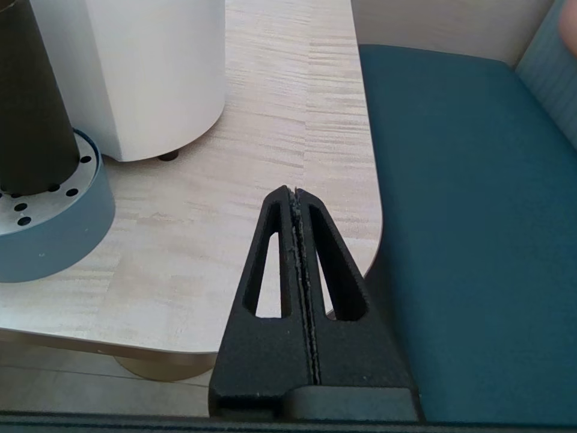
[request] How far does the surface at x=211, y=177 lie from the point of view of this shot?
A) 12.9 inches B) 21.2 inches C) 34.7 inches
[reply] A)
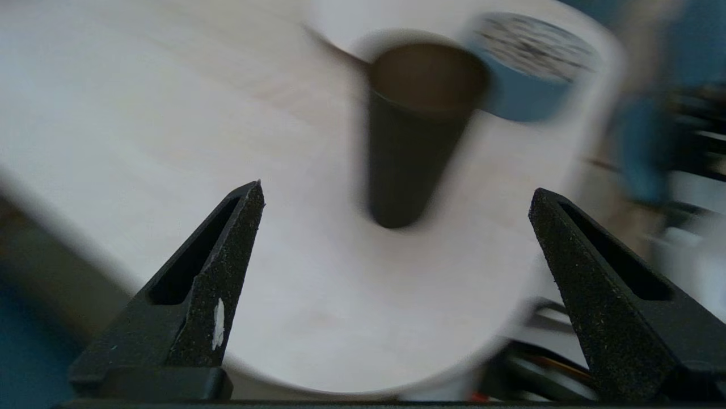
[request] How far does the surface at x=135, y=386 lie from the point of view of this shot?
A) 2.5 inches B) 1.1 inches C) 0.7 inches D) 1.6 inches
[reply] A)
